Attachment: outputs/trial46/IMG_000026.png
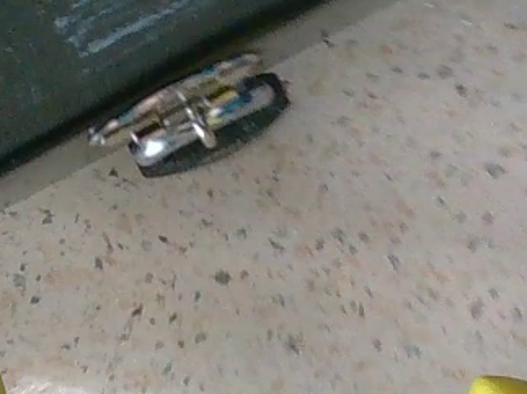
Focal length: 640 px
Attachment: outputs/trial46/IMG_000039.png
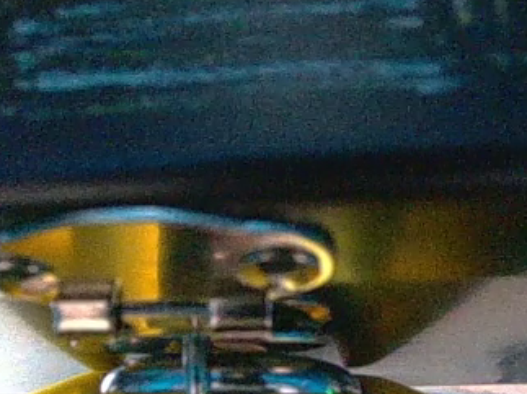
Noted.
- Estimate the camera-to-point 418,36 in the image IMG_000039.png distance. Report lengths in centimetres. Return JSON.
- {"value_cm": 4.5}
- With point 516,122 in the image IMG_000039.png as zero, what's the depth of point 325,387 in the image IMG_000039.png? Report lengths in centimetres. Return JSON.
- {"value_cm": 2.9}
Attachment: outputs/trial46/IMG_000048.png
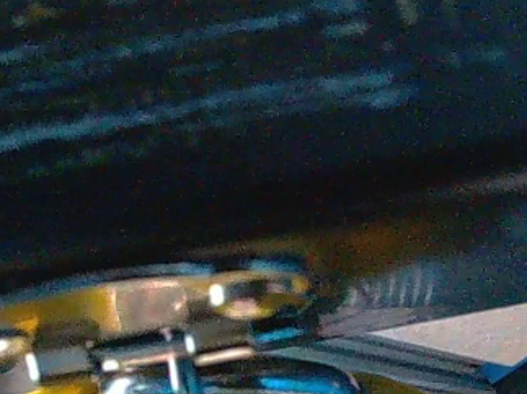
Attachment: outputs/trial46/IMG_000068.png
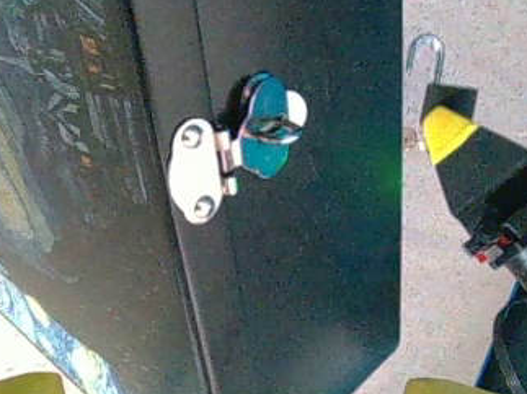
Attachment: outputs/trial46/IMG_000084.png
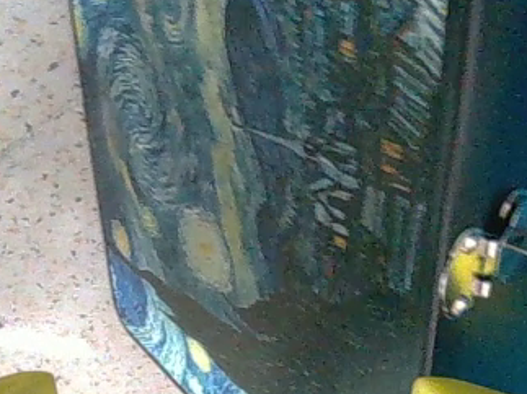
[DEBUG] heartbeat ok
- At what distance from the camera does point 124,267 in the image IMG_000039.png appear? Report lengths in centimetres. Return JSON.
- {"value_cm": 5.1}
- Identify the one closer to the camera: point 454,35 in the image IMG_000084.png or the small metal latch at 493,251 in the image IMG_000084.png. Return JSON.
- {"value": "point 454,35 in the image IMG_000084.png"}
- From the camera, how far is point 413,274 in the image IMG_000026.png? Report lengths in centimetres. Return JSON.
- {"value_cm": 15.9}
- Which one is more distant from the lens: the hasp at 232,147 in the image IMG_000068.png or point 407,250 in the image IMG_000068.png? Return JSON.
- {"value": "point 407,250 in the image IMG_000068.png"}
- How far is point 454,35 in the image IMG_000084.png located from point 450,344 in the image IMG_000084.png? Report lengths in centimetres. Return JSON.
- {"value_cm": 7.2}
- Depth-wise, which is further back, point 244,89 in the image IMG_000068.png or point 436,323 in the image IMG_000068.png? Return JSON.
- {"value": "point 436,323 in the image IMG_000068.png"}
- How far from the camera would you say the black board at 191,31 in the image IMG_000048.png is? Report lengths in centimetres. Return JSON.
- {"value_cm": 5.4}
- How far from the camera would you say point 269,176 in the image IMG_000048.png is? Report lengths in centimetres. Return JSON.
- {"value_cm": 5.6}
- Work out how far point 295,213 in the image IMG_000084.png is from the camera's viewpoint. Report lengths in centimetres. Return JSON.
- {"value_cm": 16.7}
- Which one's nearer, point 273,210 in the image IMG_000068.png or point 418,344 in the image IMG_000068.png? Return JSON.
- {"value": "point 273,210 in the image IMG_000068.png"}
